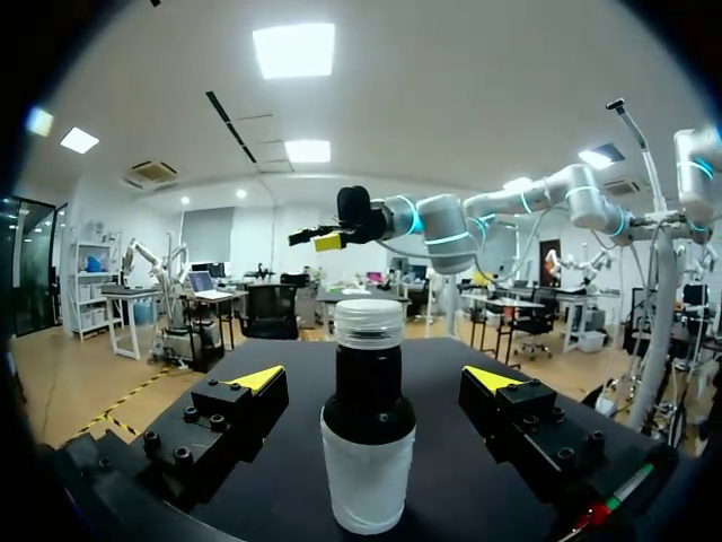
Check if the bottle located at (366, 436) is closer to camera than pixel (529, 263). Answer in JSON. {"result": true}
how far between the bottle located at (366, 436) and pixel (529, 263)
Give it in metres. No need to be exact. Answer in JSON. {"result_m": 5.6}
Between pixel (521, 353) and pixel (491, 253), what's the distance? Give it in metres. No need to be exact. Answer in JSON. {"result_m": 2.4}
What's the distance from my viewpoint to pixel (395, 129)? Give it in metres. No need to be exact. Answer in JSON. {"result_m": 1.9}
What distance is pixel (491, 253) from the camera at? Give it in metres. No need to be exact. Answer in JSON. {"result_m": 4.5}
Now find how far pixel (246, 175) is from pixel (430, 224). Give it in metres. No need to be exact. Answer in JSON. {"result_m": 3.1}
